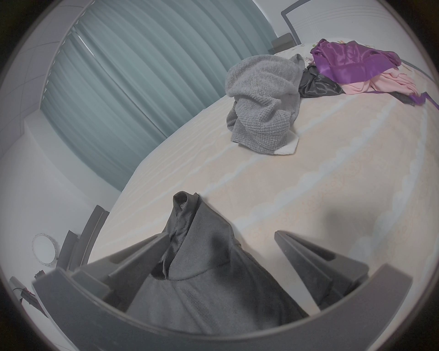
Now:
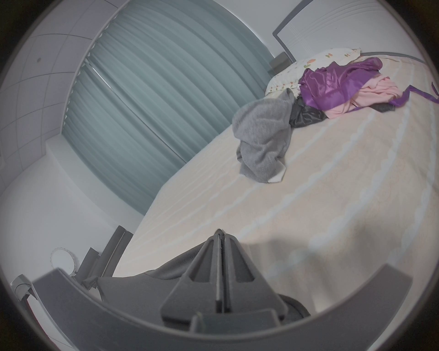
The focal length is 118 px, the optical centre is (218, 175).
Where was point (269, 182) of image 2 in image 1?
[275, 153]
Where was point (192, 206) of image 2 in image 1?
[166, 183]
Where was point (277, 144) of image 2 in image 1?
[285, 108]
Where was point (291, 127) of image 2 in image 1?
[300, 95]
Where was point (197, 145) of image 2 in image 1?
[182, 119]
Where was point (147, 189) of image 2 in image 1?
[125, 166]
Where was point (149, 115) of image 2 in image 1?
[131, 83]
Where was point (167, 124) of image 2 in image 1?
[150, 93]
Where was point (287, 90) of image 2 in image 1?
[297, 56]
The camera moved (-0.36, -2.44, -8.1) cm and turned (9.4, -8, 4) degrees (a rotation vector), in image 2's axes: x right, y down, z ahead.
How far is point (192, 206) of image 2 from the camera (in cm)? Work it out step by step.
Match in image 1: (166, 183)
Lens distortion: small
With the camera's turn undone = (166, 183) rotated by (-9.4, 8, -4) degrees = (185, 205)
Disparity in x = 185 − 192 = -7 px, too small to triangulate
Depth by eye ≈ 39.5 cm
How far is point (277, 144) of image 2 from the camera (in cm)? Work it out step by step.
Match in image 1: (285, 108)
Lens distortion: too large to triangulate
Depth by eye ≈ 24.1 cm
